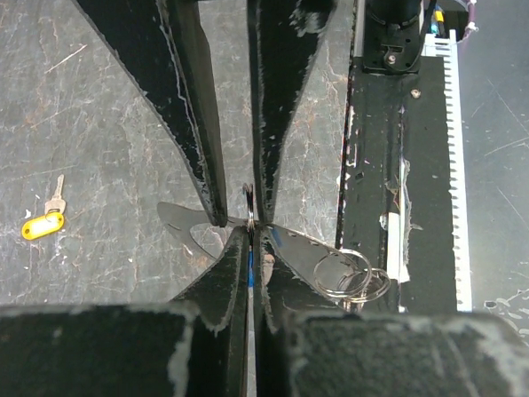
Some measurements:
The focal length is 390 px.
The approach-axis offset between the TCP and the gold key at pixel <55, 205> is 18.3 cm.
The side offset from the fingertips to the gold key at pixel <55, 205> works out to 22.9 cm left.
